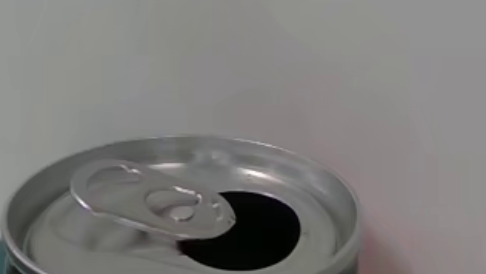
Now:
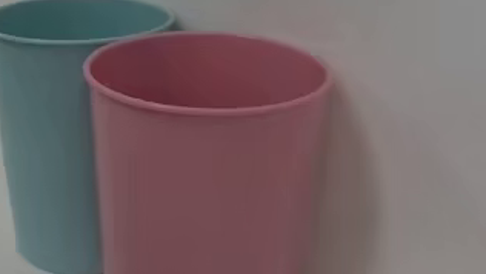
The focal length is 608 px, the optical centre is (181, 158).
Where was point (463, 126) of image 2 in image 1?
out of view
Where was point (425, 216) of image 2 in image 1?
out of view
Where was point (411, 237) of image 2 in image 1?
out of view
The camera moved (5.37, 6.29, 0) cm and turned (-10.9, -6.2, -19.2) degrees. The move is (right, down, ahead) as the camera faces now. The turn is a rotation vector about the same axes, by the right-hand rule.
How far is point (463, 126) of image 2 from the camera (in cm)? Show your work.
In image 1: out of view, so can't triangulate
Depth by eye: about 36.5 cm
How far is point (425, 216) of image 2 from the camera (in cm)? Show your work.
In image 1: out of view, so can't triangulate
Depth by eye: about 40.2 cm
